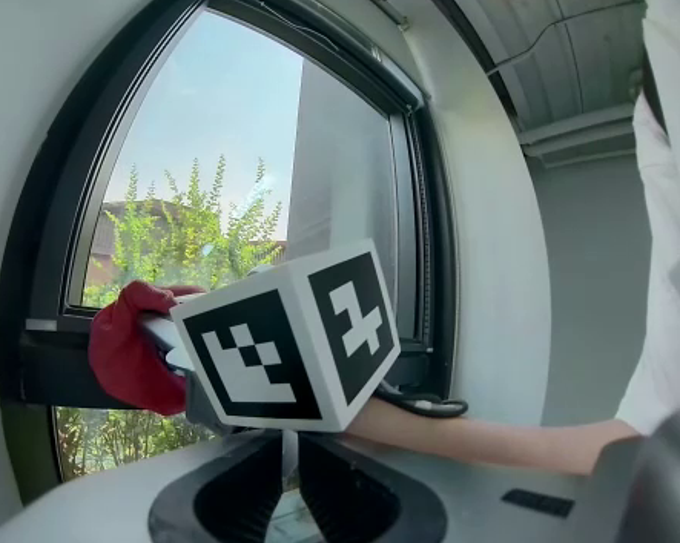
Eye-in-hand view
Between point (370, 250) and point (464, 324), the one lying at greater depth is point (464, 324).
In this photo, of point (402, 148) and point (329, 379), the one closer to the camera is point (329, 379).
The camera is separated from point (387, 322) by 0.113 metres.
The estimated depth of point (445, 224) from the camera is 0.626 metres.
Along the camera's viewing axis, point (207, 299) is 0.074 metres out.
Between point (445, 224) and point (207, 299), the distance is 0.659 metres.
